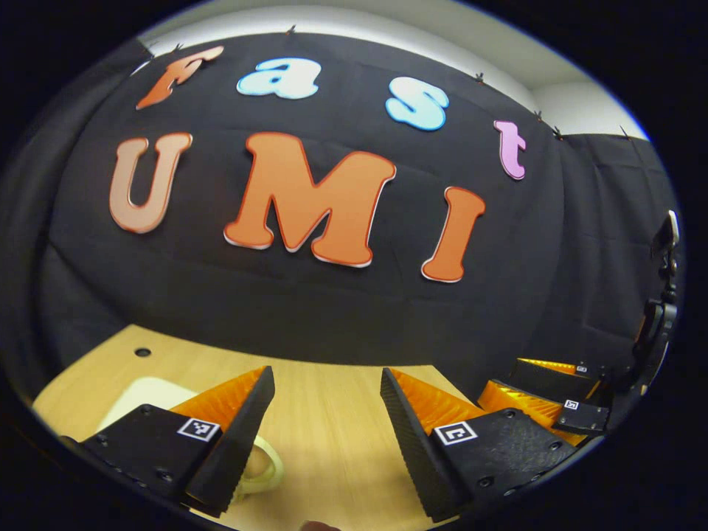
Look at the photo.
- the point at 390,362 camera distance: 75.2 cm
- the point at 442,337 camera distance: 77.2 cm
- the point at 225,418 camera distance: 7.5 cm
